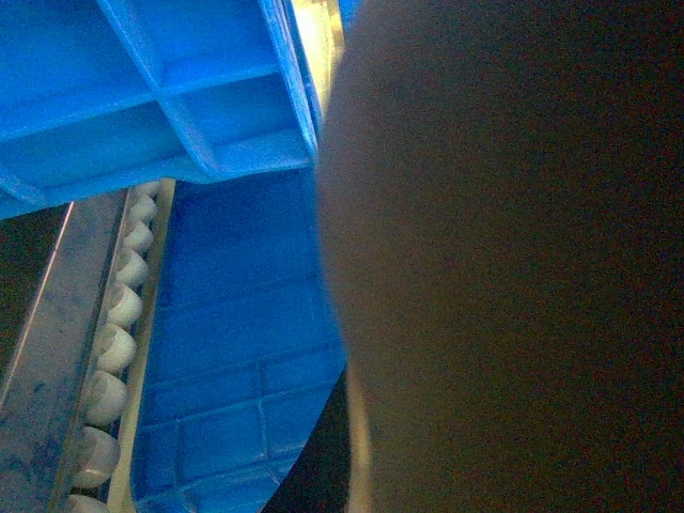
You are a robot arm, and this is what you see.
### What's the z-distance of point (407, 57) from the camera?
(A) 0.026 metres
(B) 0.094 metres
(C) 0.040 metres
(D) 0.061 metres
(D) 0.061 metres

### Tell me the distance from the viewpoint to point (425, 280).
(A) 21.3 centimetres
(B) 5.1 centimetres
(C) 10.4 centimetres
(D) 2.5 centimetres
(B) 5.1 centimetres

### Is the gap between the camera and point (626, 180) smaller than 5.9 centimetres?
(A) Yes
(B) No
(A) Yes

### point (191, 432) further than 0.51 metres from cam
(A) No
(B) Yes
(A) No

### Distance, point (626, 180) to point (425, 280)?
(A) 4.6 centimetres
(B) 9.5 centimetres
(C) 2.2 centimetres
(C) 2.2 centimetres

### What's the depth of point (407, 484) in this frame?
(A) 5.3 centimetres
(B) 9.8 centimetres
(A) 5.3 centimetres

